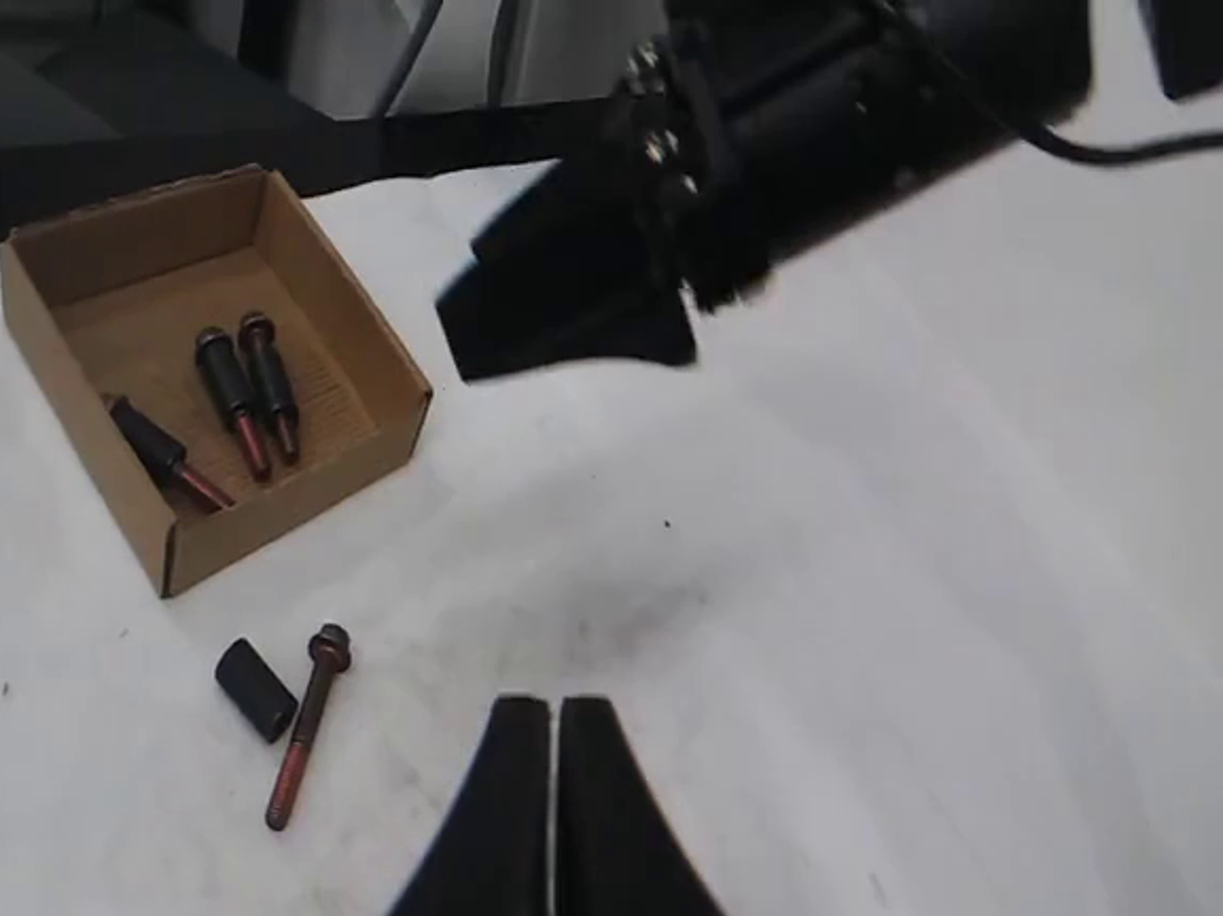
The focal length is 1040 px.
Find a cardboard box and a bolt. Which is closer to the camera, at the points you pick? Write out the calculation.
Cardboard box: pixel (113, 285), depth ≈ 46.7 cm
Bolt: pixel (329, 647), depth ≈ 39.6 cm
Comparison: 39.6 < 46.7
Answer: bolt
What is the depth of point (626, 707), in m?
0.43
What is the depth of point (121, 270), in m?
0.46
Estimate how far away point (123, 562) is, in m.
0.41
